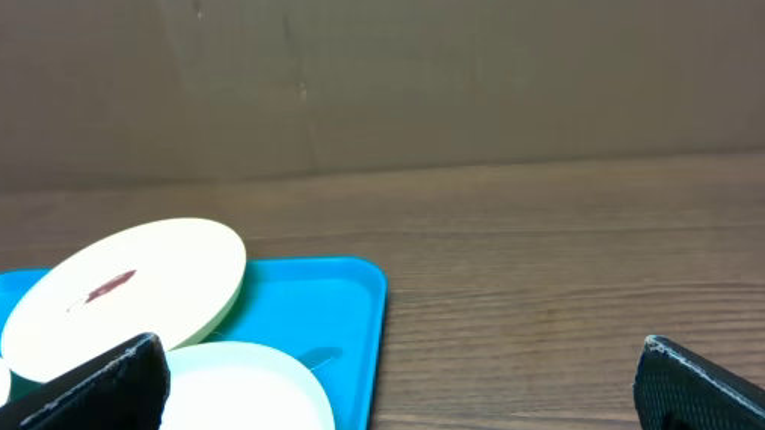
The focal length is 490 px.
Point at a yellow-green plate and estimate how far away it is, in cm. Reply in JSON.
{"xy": [127, 296], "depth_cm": 42.2}
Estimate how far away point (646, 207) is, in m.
0.477
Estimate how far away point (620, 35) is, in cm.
53.0
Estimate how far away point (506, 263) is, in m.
0.421
